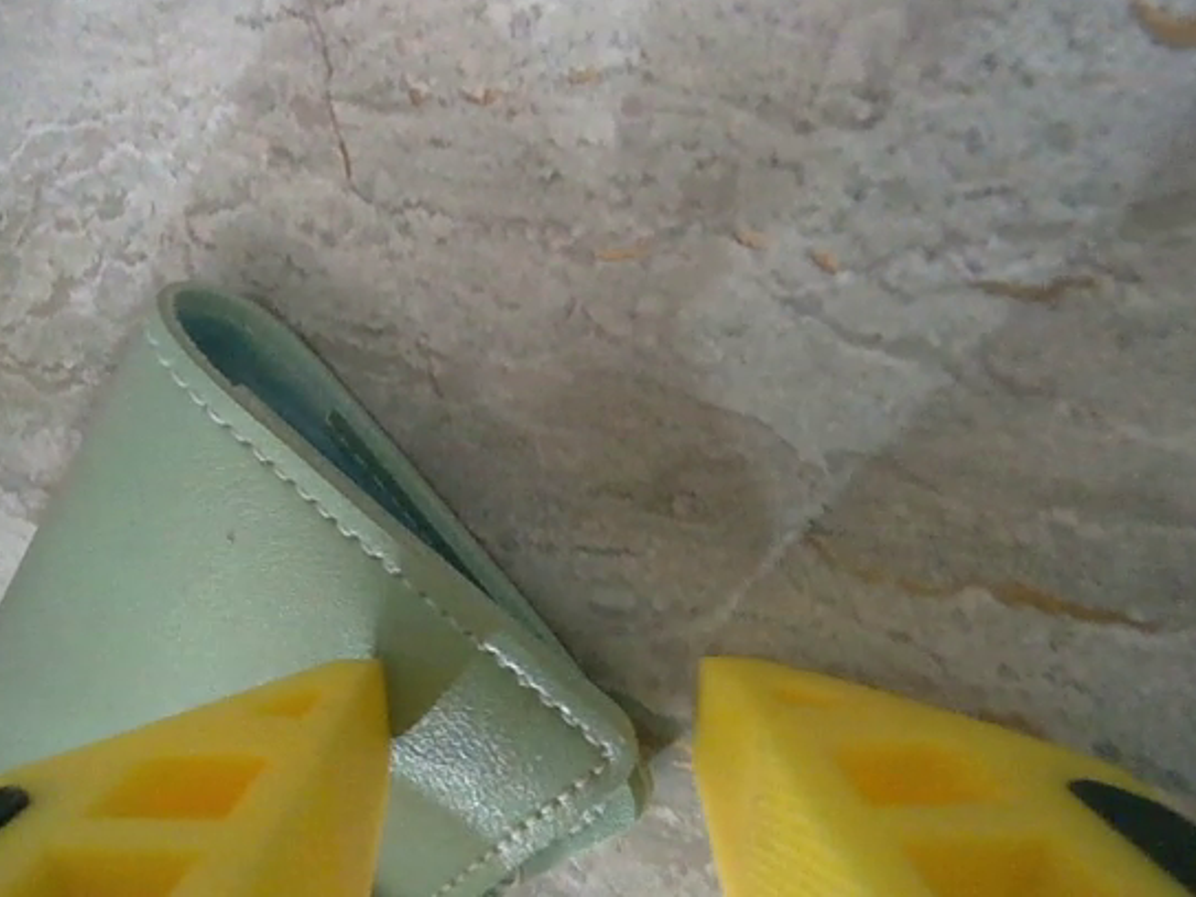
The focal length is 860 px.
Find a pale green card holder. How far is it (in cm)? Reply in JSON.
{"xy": [236, 534], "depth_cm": 9.1}
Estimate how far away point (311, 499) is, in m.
0.088
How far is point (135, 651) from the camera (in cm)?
10.2
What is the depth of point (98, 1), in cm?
10.6
